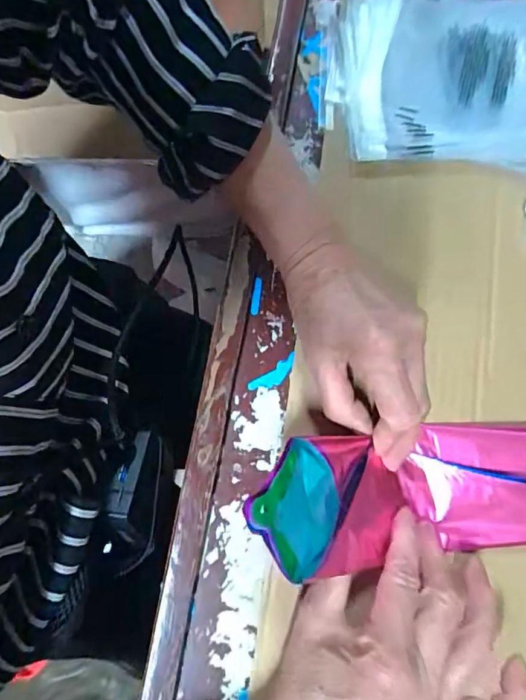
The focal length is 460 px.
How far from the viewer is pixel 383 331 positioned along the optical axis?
0.877ft

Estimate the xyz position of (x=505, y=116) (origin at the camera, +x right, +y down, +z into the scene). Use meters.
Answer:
(0.196, -0.192, 0.374)

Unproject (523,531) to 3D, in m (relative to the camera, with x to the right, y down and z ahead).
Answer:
(0.171, 0.118, 0.334)

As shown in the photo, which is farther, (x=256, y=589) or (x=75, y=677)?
(x=75, y=677)

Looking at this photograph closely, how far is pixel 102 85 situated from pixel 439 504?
35.2 centimetres

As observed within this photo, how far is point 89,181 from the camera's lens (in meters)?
0.79

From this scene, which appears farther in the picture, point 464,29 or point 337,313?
point 464,29

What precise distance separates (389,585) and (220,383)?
155 millimetres

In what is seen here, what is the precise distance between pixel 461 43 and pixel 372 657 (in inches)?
17.42

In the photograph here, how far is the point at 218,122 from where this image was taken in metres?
0.25

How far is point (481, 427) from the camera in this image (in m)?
0.35

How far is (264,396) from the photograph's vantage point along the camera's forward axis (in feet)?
1.12

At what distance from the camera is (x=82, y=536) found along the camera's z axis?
301 mm

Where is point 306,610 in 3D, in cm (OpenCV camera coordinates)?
(2.4, 15.5, 29.7)

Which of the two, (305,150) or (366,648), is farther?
(305,150)

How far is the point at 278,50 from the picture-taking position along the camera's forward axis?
1.176 feet

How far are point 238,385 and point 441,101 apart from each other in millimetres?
279

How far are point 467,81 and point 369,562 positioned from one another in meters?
0.37

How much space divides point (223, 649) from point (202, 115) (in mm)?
333

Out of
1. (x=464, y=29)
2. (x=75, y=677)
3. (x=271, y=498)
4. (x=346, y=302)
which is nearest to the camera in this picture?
(x=271, y=498)

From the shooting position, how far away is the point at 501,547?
0.34 metres

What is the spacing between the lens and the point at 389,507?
0.33 meters

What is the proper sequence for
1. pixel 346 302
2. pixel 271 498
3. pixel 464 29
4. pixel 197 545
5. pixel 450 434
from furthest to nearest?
pixel 464 29, pixel 450 434, pixel 197 545, pixel 346 302, pixel 271 498
